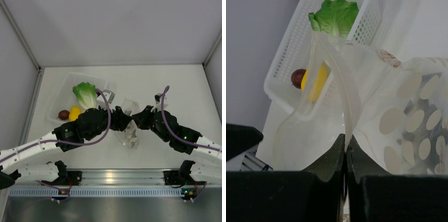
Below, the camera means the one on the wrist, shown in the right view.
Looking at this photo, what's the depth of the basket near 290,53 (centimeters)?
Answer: 55.7 centimeters
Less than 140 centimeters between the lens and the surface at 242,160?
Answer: yep
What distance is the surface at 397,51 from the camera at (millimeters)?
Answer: 399 millimeters
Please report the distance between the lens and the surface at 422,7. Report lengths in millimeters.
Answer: 383 millimeters
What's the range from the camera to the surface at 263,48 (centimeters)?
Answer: 74.5 centimeters
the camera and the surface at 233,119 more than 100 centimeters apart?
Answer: nope
